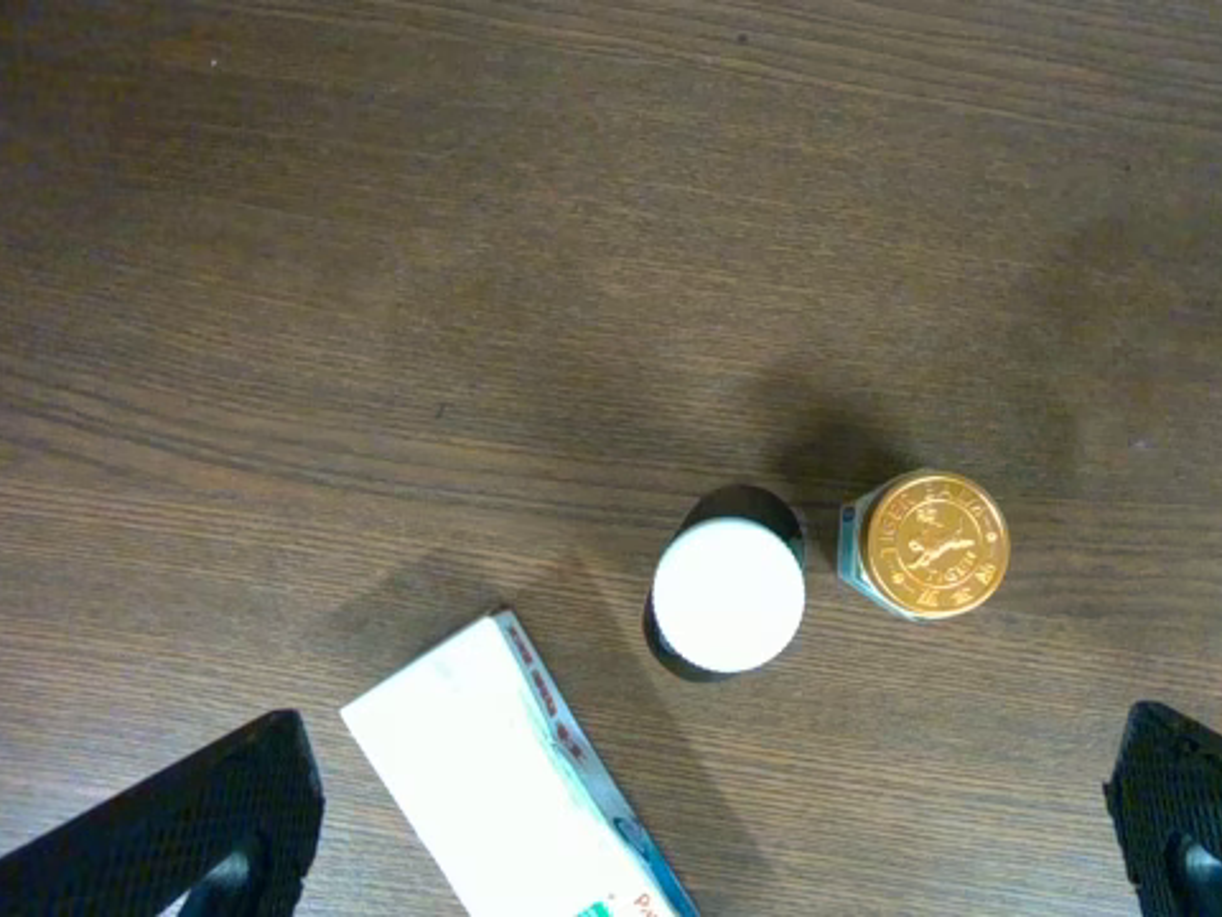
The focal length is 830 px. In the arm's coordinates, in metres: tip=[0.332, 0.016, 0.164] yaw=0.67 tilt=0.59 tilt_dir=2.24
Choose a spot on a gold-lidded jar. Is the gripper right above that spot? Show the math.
Gold-lidded jar: pixel (920, 526)
Going straight down, the gripper lands at: (718, 678)
Gap right in the image ~ 0.054 m
Gap up in the image ~ 0.034 m
Image right, in the arm's axes = (cos(yaw), sin(yaw)) = (cos(0.67), sin(0.67)) = (0.784, 0.621)
Image up, in the arm's axes = (-sin(yaw), cos(yaw)) = (-0.621, 0.784)
Move = gap right * image right + gap up * image up = 0.054 * (0.784, 0.621) + 0.034 * (-0.621, 0.784) = (0.021, 0.060) m
Target = tip + move = (0.332, 0.016) + (0.021, 0.060) = (0.353, 0.076) m
Length of the move = sqrt(0.021**2 + 0.060**2) = 0.064 m
Lined up (within 0.02 m)? 0.064 >= 0.02, so no
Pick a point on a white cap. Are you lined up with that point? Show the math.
White cap: pixel (729, 582)
Going straight down, the gripper lands at: (718, 678)
Gap right in the image ~ 0.002 m
Gap up in the image ~ 0.019 m
Image right, in the arm's axes = (cos(yaw), sin(yaw)) = (cos(0.67), sin(0.67)) = (0.784, 0.621)
Image up, in the arm's axes = (-sin(yaw), cos(yaw)) = (-0.621, 0.784)
Move = gap right * image right + gap up * image up = 0.002 * (0.784, 0.621) + 0.019 * (-0.621, 0.784) = (-0.010, 0.016) m
Target = tip + move = (0.332, 0.016) + (-0.010, 0.016) = (0.322, 0.032) m
Length of the move = sqrt((-0.010)**2 + 0.016**2) = 0.019 m
Lined up (within 0.02 m)? 0.019 < 0.02, so yes
